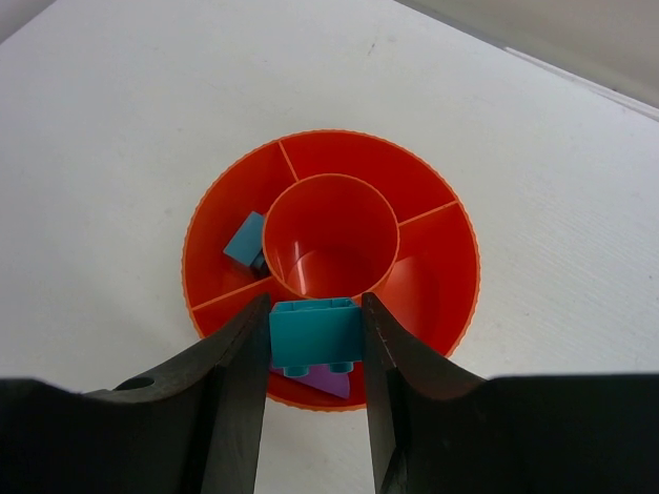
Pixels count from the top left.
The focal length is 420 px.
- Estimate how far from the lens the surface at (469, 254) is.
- 21.3 cm.
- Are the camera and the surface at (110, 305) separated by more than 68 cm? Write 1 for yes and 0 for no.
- 0
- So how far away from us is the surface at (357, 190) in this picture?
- 20.0 cm.
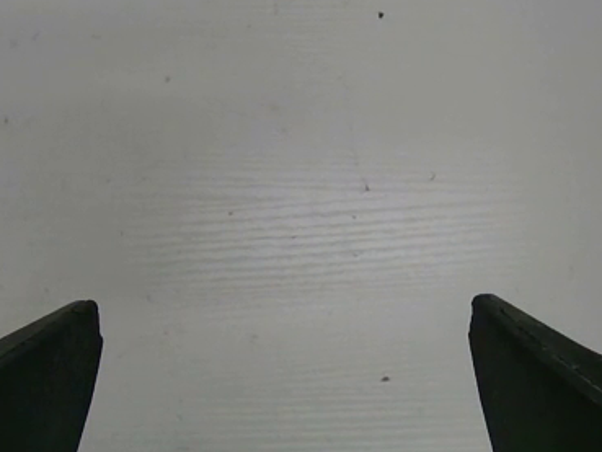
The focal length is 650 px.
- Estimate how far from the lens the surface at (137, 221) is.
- 33.4 cm.
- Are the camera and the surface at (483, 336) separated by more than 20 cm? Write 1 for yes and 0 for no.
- 0
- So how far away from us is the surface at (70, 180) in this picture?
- 33.6 cm.
